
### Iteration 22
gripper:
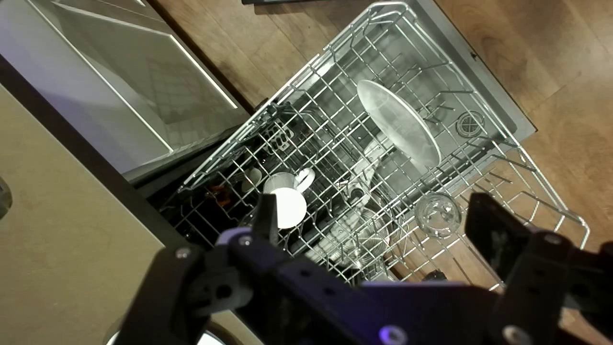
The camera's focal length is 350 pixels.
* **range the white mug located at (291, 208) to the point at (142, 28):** 72.4 centimeters
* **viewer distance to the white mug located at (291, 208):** 64.9 centimeters

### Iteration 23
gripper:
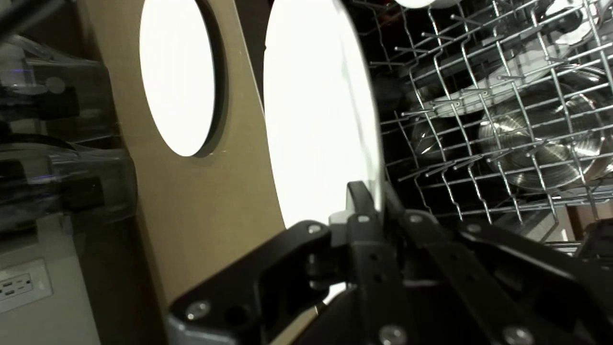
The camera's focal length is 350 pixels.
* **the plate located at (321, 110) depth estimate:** 21.1 centimeters
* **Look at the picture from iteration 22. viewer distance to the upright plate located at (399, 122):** 59.9 centimeters
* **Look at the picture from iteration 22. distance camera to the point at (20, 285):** 47.8 centimeters

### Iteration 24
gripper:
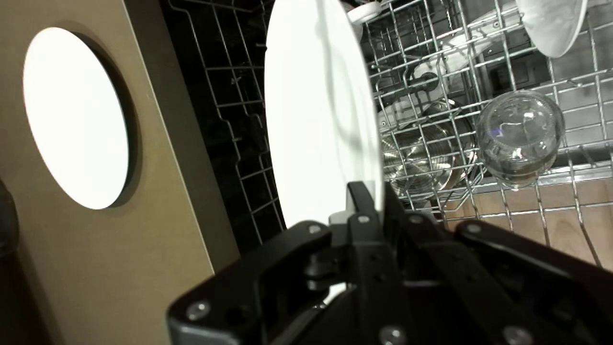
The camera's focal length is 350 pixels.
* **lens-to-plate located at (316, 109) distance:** 22.0 centimeters

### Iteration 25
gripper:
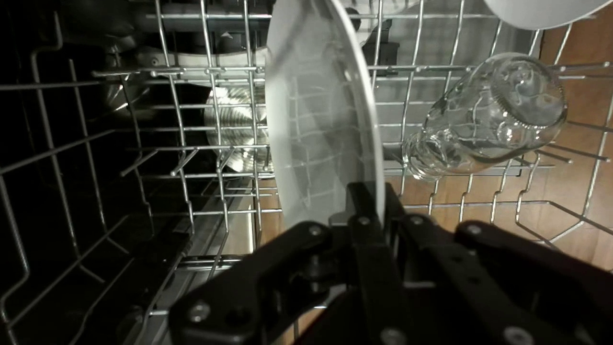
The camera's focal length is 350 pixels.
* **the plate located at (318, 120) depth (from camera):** 22.8 centimeters
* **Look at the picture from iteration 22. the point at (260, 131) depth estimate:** 75.1 centimeters
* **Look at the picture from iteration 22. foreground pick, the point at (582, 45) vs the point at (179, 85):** the point at (179, 85)

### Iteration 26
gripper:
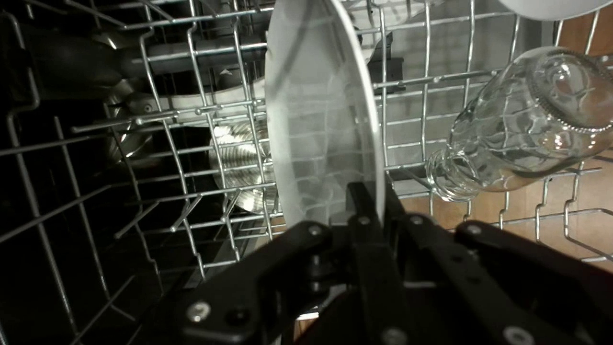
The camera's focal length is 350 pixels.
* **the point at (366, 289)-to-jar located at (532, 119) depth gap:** 13.1 centimeters
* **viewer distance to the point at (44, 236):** 26.3 centimeters
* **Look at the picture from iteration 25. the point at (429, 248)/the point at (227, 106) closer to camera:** the point at (429, 248)
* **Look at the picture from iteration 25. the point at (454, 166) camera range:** 32.1 centimeters
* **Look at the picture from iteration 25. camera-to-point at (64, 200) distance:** 30.0 centimeters
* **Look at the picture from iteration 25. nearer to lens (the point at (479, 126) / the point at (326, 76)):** the point at (326, 76)
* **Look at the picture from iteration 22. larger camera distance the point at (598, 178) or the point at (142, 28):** the point at (598, 178)
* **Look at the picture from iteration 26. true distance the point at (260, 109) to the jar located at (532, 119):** 23.2 centimeters
